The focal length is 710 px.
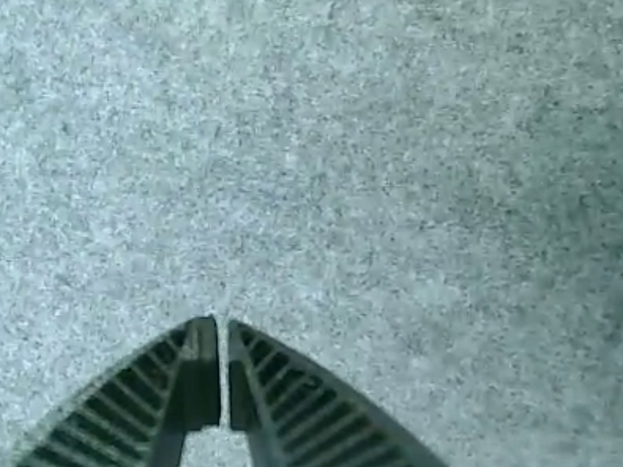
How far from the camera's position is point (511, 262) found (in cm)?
27.8

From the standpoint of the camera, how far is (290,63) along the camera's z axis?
30.1 centimetres

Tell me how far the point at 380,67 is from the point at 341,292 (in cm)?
9.4

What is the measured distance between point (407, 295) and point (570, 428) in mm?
74

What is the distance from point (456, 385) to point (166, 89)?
17.4 centimetres

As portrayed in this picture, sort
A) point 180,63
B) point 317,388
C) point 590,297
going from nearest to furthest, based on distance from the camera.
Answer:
point 317,388, point 590,297, point 180,63

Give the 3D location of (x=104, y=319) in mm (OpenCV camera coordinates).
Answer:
(-91, 38, 309)

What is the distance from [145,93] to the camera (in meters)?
0.31

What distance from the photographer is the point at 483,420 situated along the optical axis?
0.28 meters

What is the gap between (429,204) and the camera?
0.937 feet

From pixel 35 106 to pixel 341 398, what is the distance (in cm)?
26.7

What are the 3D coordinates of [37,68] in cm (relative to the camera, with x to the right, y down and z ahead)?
(-12.8, -7.7, 32.4)

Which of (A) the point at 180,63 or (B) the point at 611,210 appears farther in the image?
(A) the point at 180,63

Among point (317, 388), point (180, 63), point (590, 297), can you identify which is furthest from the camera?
point (180, 63)

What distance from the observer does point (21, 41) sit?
1.072ft

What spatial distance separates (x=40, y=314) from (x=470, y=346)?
187mm

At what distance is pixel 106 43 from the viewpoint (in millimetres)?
318

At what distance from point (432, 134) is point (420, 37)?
4.1cm

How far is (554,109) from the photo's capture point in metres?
0.28

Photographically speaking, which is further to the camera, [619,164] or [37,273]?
[37,273]

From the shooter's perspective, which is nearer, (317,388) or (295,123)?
(317,388)

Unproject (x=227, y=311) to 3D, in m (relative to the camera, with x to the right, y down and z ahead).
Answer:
(-0.035, 0.033, 0.298)

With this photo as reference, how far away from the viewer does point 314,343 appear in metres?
0.29
